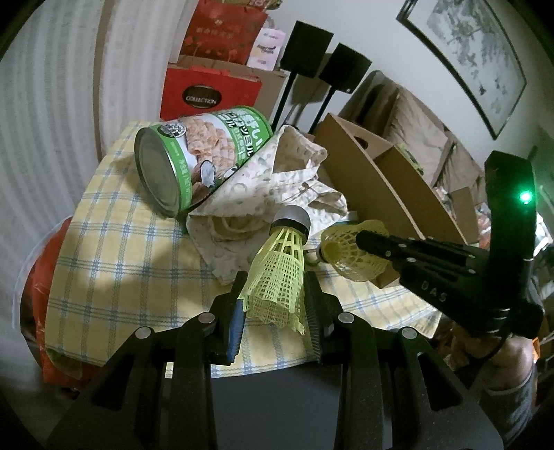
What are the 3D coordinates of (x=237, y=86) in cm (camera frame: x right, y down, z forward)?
(-10.8, -39.1, 51.4)

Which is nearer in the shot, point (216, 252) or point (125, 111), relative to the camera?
point (216, 252)

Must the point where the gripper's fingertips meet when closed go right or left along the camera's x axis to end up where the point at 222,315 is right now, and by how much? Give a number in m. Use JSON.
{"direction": "left", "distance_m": 0.022}

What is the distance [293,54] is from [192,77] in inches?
15.62

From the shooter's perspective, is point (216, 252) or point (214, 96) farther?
point (214, 96)

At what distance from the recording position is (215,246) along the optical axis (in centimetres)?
21.5

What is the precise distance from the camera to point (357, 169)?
1.061 feet

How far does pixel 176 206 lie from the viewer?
0.188 m

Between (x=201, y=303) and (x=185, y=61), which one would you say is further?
(x=185, y=61)

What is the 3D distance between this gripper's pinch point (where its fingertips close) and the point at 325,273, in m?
0.130

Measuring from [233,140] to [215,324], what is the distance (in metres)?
0.183

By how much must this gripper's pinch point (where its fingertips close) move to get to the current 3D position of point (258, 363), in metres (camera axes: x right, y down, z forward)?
(-0.015, 0.085, 0.024)

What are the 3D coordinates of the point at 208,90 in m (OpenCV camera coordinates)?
(-0.191, -0.377, 0.501)

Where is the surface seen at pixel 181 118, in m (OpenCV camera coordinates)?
(-0.094, -0.105, 0.181)

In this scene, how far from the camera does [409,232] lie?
0.226m

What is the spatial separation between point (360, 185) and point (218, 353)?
315mm

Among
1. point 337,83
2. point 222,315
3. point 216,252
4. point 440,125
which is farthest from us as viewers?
point 440,125

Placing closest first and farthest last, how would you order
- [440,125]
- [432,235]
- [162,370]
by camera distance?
[162,370]
[432,235]
[440,125]

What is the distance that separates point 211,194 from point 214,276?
83mm

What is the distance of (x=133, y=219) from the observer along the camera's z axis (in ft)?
0.648

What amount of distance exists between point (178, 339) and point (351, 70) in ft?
3.430

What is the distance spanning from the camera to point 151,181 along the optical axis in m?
0.205

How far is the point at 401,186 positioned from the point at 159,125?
52.2 cm

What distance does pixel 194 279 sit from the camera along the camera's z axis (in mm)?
186

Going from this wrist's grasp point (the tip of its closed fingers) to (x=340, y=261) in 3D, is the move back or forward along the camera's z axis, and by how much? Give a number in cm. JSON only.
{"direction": "forward", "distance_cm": 5.8}

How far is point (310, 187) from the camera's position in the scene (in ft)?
0.866

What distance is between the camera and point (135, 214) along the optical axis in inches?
7.99
